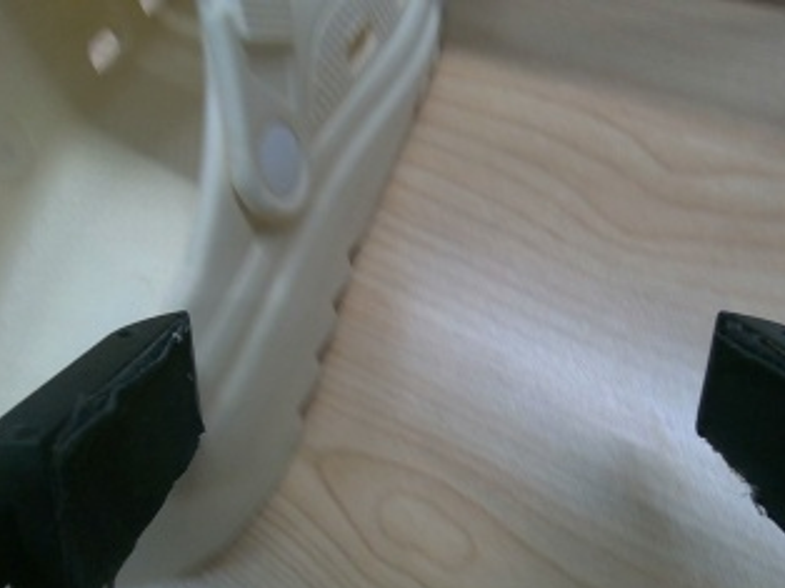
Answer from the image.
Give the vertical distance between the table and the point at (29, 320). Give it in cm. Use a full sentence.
Relative to the table, the height of the point at (29, 320) is 0.0 centimeters.
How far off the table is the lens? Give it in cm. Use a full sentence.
The camera is 14.0 centimeters above the table.
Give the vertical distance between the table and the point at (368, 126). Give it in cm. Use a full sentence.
The point at (368, 126) is 1.8 centimeters above the table.
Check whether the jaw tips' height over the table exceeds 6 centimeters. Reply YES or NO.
NO
